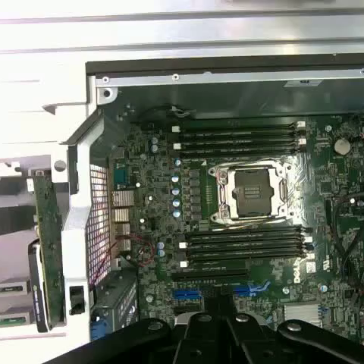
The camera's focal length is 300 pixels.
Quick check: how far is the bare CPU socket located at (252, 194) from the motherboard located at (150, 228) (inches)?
5.1 in
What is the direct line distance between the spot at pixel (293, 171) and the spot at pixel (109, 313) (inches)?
10.0 in
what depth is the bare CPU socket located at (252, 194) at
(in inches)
14.0 in
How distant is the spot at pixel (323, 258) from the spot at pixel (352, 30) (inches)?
11.6 in
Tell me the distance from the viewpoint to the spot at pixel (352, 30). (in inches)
14.6 in
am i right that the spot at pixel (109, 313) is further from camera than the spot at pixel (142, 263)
no
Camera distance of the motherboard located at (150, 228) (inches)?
14.1 in
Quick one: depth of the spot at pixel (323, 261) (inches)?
13.9 in
